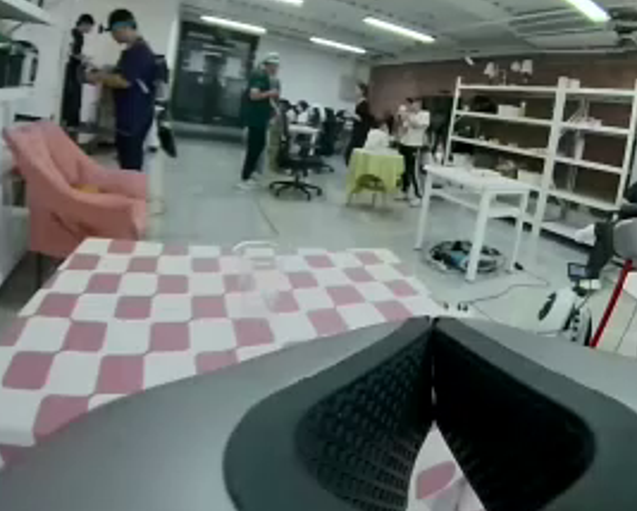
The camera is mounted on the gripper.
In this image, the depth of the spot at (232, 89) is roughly 5722 millimeters.
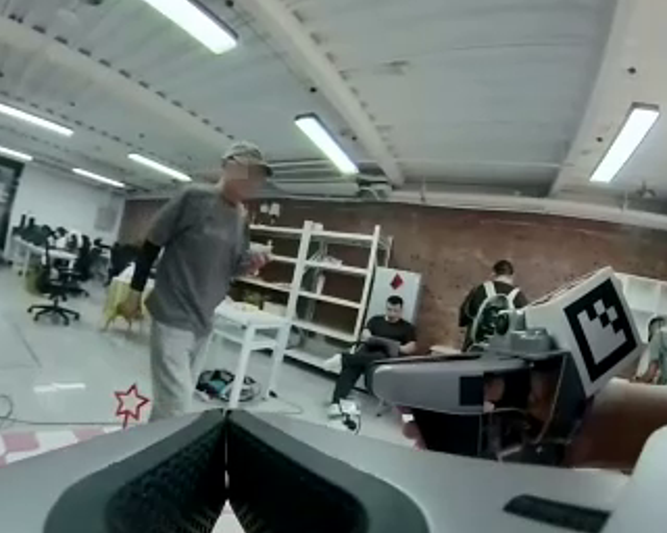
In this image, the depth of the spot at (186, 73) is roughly 2517 millimeters.
